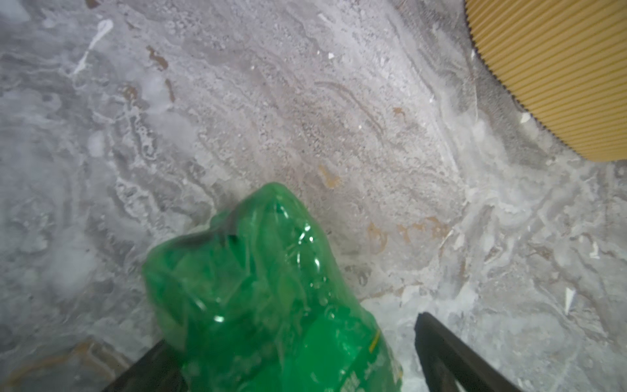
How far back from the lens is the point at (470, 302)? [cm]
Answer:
14.0 centimetres
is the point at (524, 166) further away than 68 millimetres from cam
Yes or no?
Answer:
yes
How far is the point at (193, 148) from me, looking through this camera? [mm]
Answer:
104 millimetres
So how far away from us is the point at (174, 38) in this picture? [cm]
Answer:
10.5 centimetres
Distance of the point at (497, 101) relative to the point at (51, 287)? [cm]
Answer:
27.0 centimetres
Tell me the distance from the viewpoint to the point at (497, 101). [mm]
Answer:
160 millimetres
